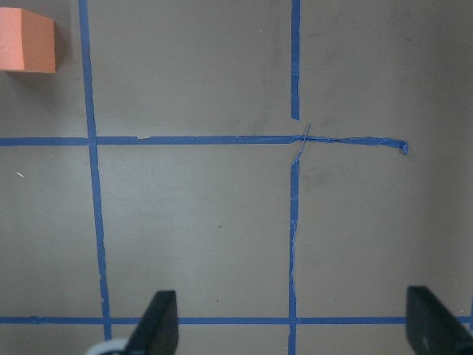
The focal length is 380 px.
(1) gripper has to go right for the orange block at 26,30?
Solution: No.
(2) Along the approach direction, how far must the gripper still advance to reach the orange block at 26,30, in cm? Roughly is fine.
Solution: 24cm.
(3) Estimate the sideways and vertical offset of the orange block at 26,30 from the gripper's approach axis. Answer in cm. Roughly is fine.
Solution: Left 25cm; up 17cm.
